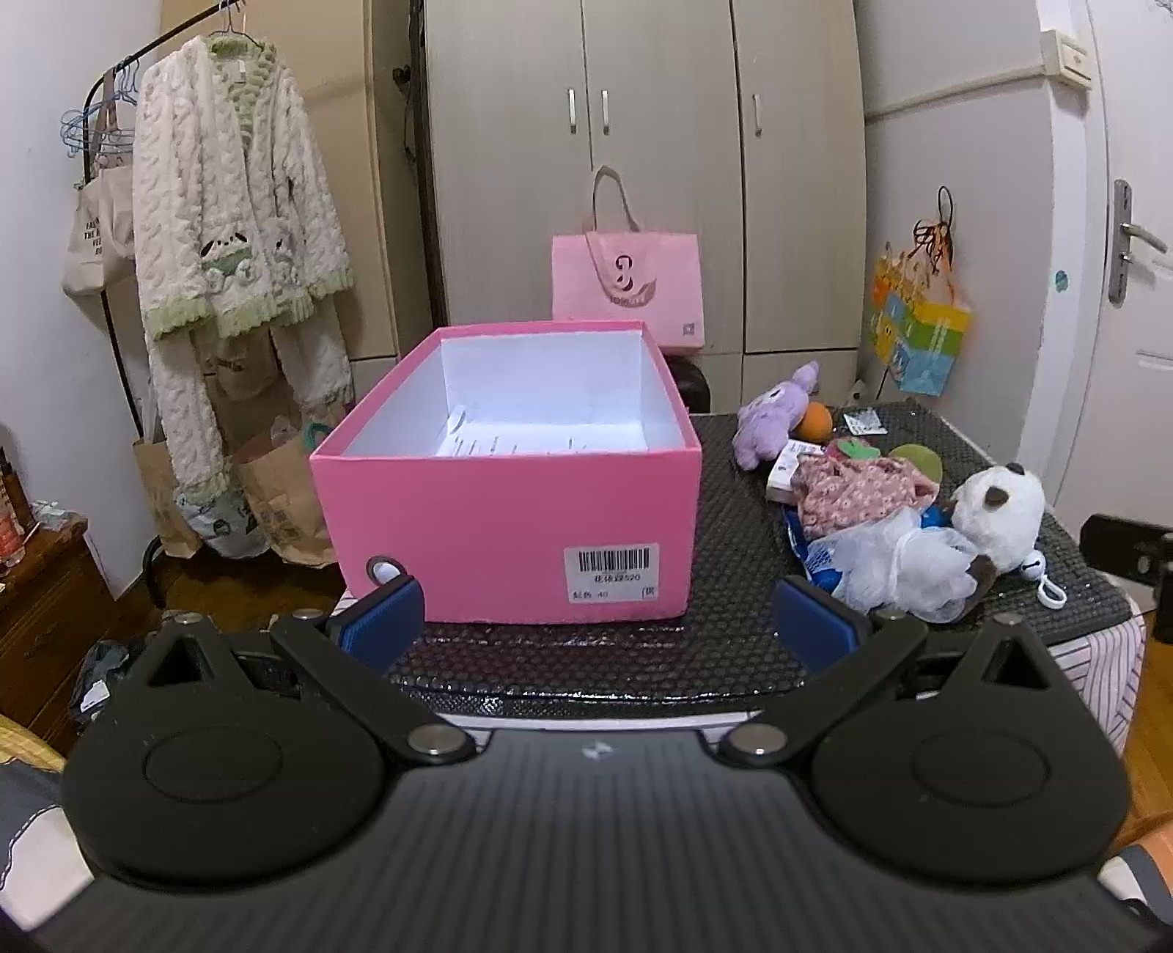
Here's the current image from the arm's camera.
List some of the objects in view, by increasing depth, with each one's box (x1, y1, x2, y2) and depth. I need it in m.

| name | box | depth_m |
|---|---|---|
| pink cardboard box | [311, 321, 702, 624] | 0.265 |
| white panda plush toy | [952, 463, 1045, 574] | 0.289 |
| pink fabric scrunchie | [792, 455, 939, 540] | 0.337 |
| small white box | [766, 439, 824, 506] | 0.410 |
| purple plush toy | [733, 361, 819, 471] | 0.463 |
| orange ball | [793, 401, 834, 444] | 0.490 |
| white fluffy cardigan | [133, 37, 353, 501] | 0.818 |
| yellow blue gift bag | [867, 187, 971, 396] | 0.879 |
| brown paper bag | [233, 433, 337, 567] | 1.059 |
| gray wooden wardrobe | [424, 0, 866, 411] | 1.068 |
| brown paper bag | [133, 441, 202, 559] | 1.089 |
| pink tote bag | [551, 165, 704, 353] | 1.103 |

